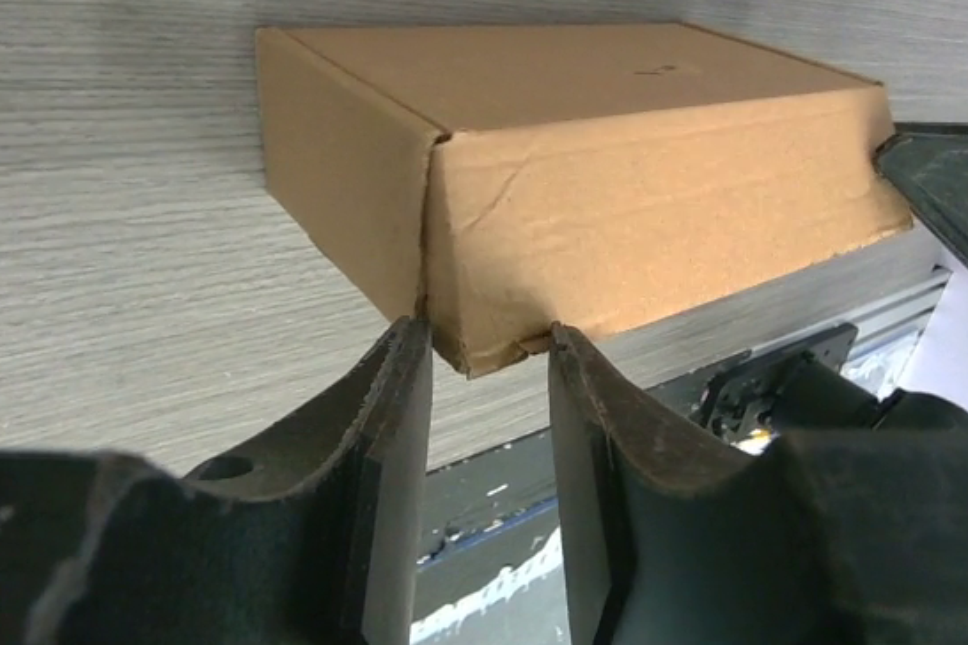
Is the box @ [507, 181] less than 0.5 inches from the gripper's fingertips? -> no
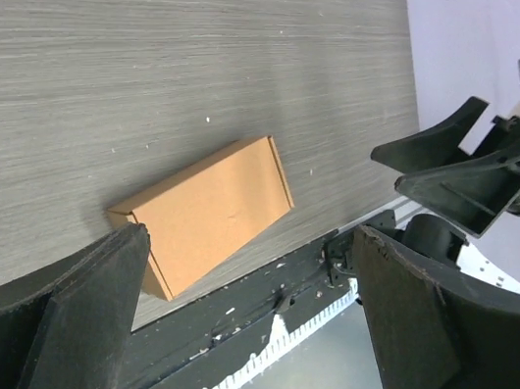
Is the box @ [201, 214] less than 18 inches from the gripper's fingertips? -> yes
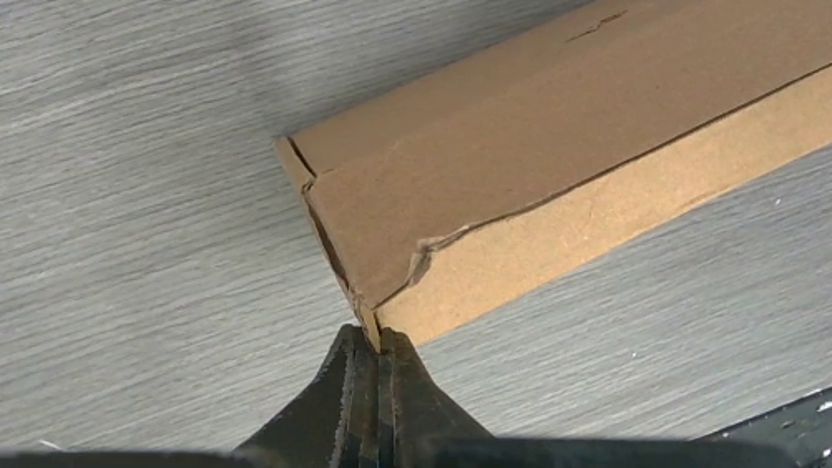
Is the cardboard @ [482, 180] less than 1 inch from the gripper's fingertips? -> no
